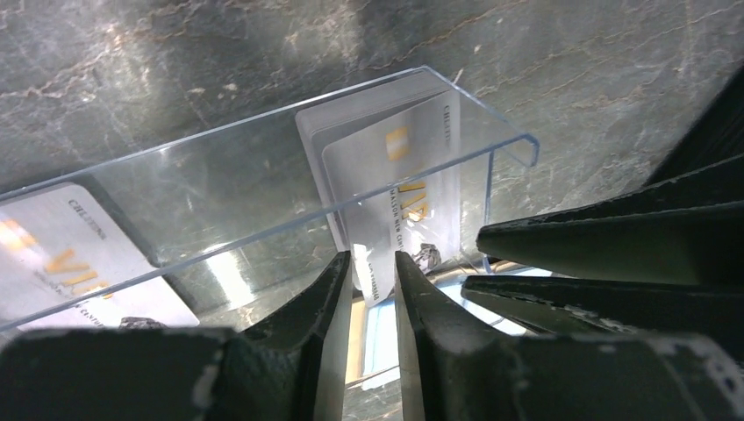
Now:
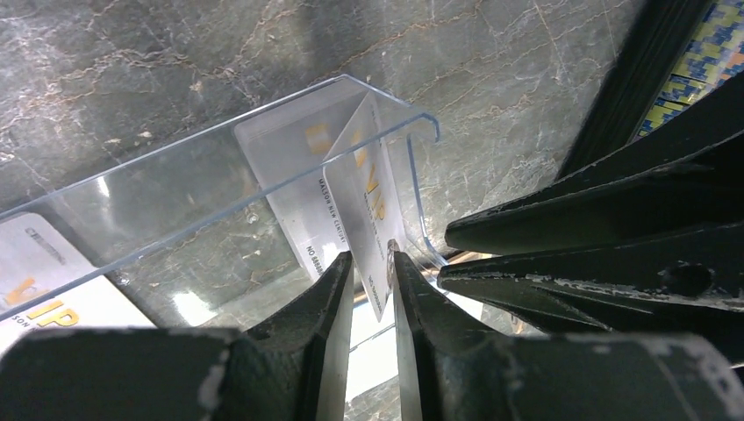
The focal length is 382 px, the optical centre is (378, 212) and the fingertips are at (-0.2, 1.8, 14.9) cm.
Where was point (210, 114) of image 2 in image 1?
[301, 71]
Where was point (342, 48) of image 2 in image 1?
[456, 10]
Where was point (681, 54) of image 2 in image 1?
out of view
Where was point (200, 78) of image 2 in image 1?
[298, 28]
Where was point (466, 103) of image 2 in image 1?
[573, 89]
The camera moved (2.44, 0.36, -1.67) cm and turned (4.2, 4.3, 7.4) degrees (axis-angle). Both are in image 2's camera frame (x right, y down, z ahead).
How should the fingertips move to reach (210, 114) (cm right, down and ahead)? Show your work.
In image 1: (301, 71)
Lens distortion: small
Without the rotation = (301, 71) rotated by (-4.2, -4.3, -7.4) degrees = (257, 112)
Shift in x = 257 - 210 = 47 px
Pixels from centre = 257 - 378 = -121 px
Depth = (focal length * move right - pixels from centre * move ahead) / shift = (382 * 2.44 - (-121) * (-1.67)) / 47 = (932.08 - 202.07) / 47 = 730.01 / 47 = 15.5 cm
Right of the camera = (x - centre x) * depth / focal length = (210 - 378) * 15.5 / 382 = -6.8 cm
Down from the camera = (y - centre y) * depth / focal length = (114 - 212) * 15.5 / 382 = -4.0 cm
From the fingertips = (right, down, depth) - fingertips = (-6.8, -4.0, 15.5) - (-0.2, 1.8, 14.9) = (-6.6, -5.8, 0.6) cm
Between the fingers? no
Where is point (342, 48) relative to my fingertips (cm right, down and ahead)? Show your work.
In image 1: (456, 10)
Lens distortion: small
Without the rotation = (456, 10) rotated by (-4.2, -4.3, -7.4) degrees = (401, 40)
Shift in x = 401 - 342 = 59 px
Pixels from centre = 401 - 378 = 23 px
Depth = (focal length * move right - pixels from centre * move ahead) / shift = (382 * 2.44 - 23 * (-1.67)) / 59 = (932.08 - (-38.41)) / 59 = 970.49 / 59 = 16.4 cm
Right of the camera = (x - centre x) * depth / focal length = (342 - 378) * 16.4 / 382 = -1.5 cm
Down from the camera = (y - centre y) * depth / focal length = (48 - 212) * 16.4 / 382 = -7.0 cm
From the fingertips = (right, down, depth) - fingertips = (-1.5, -7.0, 16.4) - (-0.2, 1.8, 14.9) = (-1.3, -8.8, 1.5) cm
Between the fingers? no
